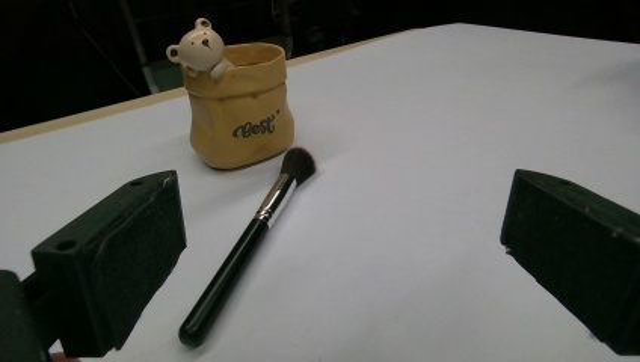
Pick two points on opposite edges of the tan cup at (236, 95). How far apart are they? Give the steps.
Actual size ≈ 10.0 cm
Endpoints: (230, 45), (246, 165)
Size in the image = √((246 − 230)² + (165 − 45)²) = 121 px
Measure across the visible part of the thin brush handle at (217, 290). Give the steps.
Actual size ≈ 7.3 cm
Endpoints: (185, 344), (260, 220)
Size in the image = √((260 − 185)² + (344 − 220)²) = 145 px
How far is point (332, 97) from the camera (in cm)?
35.8
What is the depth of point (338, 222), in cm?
19.7
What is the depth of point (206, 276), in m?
0.170
